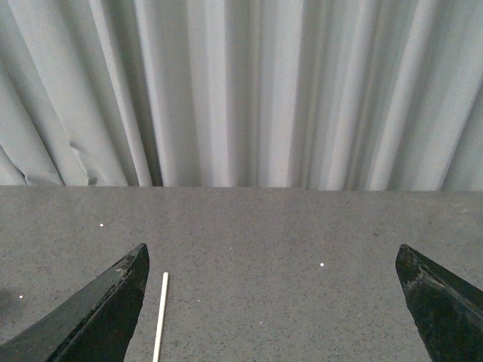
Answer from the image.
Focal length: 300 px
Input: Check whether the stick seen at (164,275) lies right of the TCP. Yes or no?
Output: no
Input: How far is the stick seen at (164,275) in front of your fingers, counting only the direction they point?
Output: Close to 25.5 cm.
